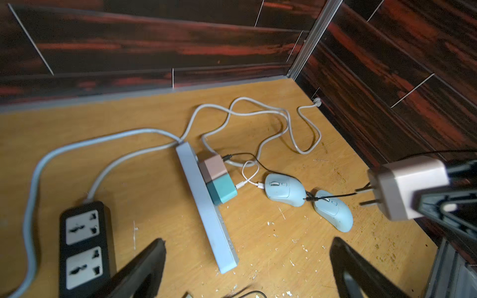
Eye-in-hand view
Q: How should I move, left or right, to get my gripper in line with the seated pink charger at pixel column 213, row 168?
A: Should be left.
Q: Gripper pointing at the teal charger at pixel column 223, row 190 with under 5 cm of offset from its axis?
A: nope
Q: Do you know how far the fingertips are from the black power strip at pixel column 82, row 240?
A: Approximately 25.6 cm.
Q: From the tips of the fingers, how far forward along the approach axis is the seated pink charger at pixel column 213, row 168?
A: 20.2 cm along the approach axis.
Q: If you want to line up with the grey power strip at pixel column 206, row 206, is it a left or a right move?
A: Should be left.
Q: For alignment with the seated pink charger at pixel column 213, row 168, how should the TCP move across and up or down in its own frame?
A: You'd move 5.8 cm left and 8.0 cm down.
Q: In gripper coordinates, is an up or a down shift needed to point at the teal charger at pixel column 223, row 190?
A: In the gripper frame, pointing straight at the teal charger at pixel column 223, row 190 requires the gripper to move down.
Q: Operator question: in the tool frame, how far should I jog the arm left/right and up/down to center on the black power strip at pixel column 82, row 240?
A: You'd move 21.5 cm left and 11.1 cm down.
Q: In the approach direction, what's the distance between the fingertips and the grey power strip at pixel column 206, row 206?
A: 14.8 cm forward.
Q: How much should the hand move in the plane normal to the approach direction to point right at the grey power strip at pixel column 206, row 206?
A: The gripper should go 6.3 cm left and 11.6 cm down.
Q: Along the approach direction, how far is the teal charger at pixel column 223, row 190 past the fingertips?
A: 17.0 cm from the fingertips.
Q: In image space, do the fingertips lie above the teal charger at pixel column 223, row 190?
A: Nope.
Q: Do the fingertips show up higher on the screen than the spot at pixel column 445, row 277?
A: Yep.
